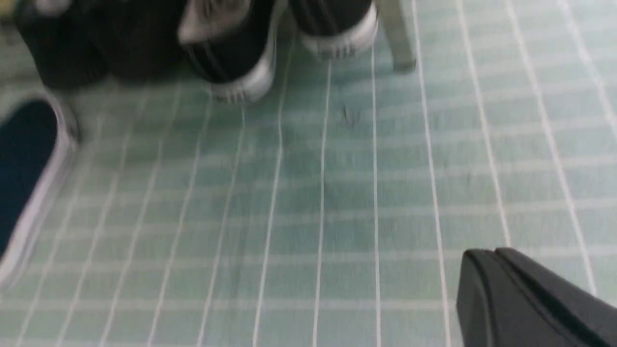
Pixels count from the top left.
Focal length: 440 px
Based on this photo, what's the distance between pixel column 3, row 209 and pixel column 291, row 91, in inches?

approx. 12.9 inches

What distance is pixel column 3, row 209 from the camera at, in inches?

approx. 18.1 inches

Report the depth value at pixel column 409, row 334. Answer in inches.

approx. 12.4 inches

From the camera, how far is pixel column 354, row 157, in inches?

approx. 15.9 inches

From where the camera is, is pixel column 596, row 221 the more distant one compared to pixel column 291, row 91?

no

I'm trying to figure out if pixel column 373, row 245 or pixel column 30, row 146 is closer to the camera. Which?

pixel column 373, row 245

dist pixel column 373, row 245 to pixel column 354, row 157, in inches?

approx. 3.6 inches

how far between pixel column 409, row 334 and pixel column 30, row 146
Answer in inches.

approx. 18.3 inches

